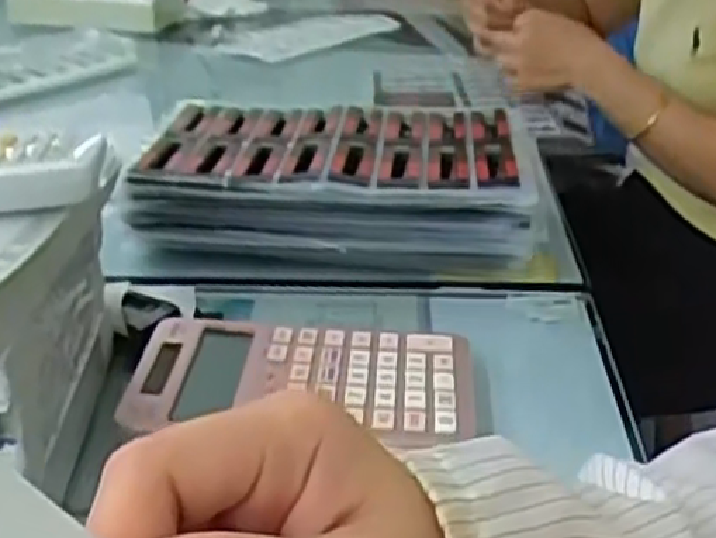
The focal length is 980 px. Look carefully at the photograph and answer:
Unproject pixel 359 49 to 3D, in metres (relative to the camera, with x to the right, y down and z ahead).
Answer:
(0.002, -0.300, 1.348)

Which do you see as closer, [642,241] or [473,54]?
[642,241]

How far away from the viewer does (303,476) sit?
21.8cm

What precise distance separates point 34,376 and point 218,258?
0.258 meters

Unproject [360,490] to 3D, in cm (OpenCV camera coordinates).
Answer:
(0.1, 5.0, 22.2)

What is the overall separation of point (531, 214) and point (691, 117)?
0.419 meters

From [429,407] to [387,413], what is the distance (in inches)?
0.91

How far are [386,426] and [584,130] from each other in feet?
2.214

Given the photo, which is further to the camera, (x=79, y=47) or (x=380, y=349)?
(x=79, y=47)

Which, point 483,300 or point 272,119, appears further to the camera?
point 272,119

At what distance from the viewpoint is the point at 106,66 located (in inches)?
49.85

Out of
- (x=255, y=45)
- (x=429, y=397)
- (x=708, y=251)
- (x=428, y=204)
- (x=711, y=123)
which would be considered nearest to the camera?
(x=429, y=397)

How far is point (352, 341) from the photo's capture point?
0.553 m

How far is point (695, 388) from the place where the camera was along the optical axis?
3.561 ft

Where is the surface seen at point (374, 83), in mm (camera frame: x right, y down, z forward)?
(24, -258, 1370)

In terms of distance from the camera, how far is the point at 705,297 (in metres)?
1.090

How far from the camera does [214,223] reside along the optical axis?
663 millimetres

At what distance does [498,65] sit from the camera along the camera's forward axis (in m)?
1.219

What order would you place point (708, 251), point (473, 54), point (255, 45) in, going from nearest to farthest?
point (708, 251), point (473, 54), point (255, 45)

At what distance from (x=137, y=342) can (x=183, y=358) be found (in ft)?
0.113

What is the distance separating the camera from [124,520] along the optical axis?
0.192 m

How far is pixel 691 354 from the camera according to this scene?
1087 mm

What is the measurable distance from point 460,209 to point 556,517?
405 millimetres
